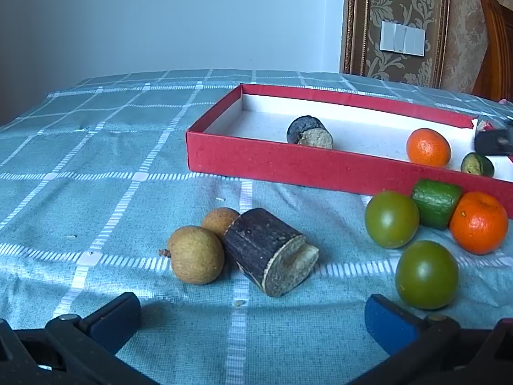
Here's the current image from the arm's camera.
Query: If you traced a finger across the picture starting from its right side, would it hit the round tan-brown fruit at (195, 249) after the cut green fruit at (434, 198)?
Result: yes
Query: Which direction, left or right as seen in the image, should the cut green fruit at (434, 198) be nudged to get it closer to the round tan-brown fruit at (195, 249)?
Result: left
